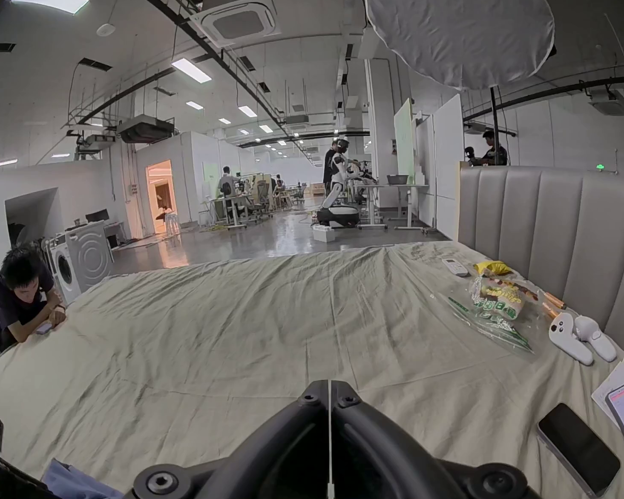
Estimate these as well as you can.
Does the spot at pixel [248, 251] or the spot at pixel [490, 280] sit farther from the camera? spot at pixel [248, 251]
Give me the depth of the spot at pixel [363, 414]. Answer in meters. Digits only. 0.07
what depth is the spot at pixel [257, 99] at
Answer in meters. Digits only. 6.26
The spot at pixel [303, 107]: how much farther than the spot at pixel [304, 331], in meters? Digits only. 6.57
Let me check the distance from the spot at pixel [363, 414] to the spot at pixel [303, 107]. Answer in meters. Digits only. 8.39
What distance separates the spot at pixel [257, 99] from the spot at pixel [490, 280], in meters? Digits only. 7.63
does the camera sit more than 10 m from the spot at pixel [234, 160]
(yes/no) No
